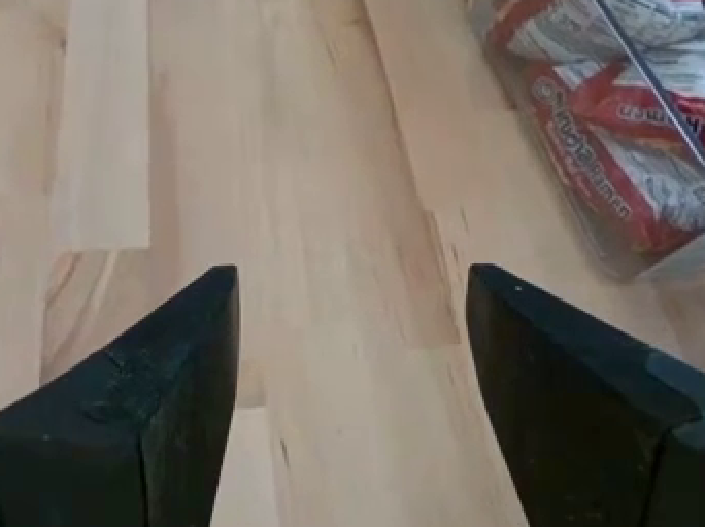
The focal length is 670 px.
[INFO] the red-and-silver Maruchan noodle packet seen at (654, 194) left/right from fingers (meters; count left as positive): -0.159
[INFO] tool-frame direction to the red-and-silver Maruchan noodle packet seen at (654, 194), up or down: down
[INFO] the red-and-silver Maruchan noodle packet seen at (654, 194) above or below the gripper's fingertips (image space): above
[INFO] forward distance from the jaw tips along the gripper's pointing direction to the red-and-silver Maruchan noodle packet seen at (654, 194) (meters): 0.199
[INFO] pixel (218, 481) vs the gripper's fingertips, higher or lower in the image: lower
